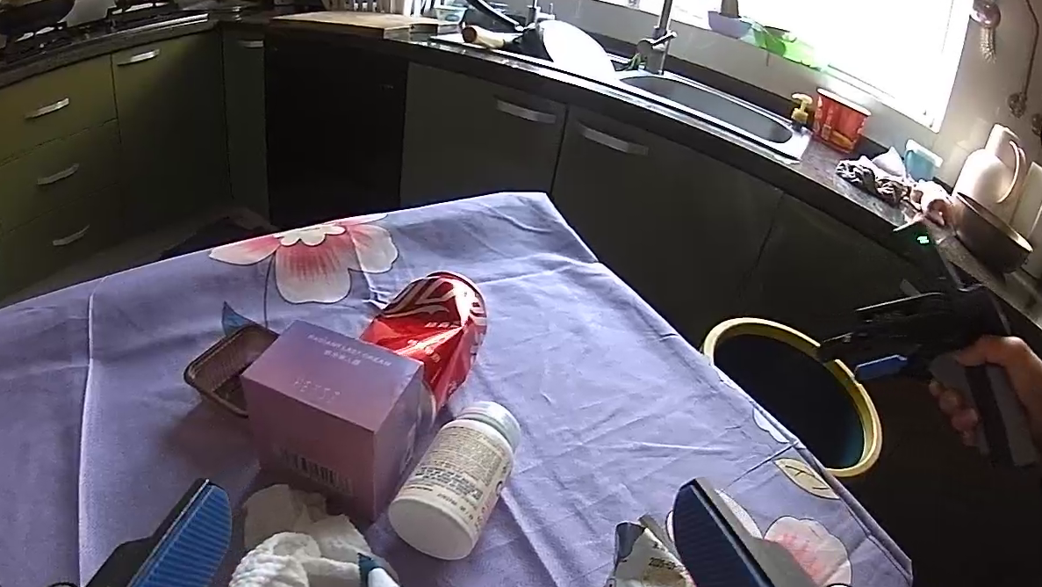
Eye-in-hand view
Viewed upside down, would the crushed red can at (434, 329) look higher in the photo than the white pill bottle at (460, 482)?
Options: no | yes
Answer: no
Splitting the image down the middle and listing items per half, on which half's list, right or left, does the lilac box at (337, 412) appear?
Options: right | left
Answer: left
